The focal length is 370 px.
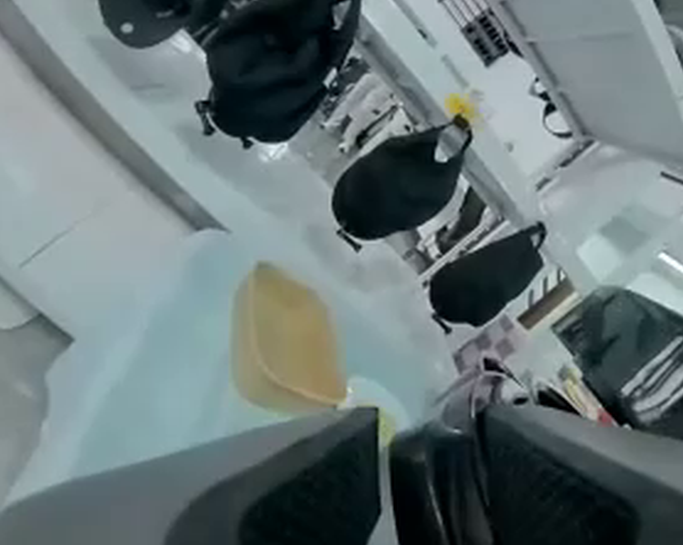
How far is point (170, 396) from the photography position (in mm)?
282

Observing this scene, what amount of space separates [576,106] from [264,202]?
3.539 feet

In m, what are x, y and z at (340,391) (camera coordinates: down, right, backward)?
(0.117, -0.003, -0.365)

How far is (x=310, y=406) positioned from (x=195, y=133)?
1.698 feet

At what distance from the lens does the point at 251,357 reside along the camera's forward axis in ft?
1.070

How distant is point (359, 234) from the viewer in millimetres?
647

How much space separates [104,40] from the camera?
0.530 meters

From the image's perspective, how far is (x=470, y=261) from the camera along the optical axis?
0.655m

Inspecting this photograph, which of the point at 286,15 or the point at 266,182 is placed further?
the point at 266,182

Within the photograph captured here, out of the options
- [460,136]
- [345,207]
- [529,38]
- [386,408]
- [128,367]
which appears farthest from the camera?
[529,38]

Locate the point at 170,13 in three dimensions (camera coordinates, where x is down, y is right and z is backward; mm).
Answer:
(-363, -267, -462)

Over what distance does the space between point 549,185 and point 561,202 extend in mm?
107

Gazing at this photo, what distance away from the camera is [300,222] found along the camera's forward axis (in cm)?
79.1

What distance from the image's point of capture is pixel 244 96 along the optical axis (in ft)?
1.535

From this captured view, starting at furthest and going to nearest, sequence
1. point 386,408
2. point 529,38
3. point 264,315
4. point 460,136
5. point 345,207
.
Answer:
point 529,38
point 345,207
point 460,136
point 386,408
point 264,315

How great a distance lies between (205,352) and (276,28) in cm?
40.9

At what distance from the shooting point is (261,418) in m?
0.329

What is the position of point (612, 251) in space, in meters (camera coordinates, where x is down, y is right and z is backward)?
(-0.207, 3.586, -4.093)

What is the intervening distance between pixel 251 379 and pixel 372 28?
0.494 metres

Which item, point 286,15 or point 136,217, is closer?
point 286,15

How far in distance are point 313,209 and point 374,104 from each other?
395.6 centimetres

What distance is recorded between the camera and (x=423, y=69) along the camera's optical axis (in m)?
0.510

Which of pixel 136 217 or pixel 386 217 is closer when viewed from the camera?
pixel 386 217
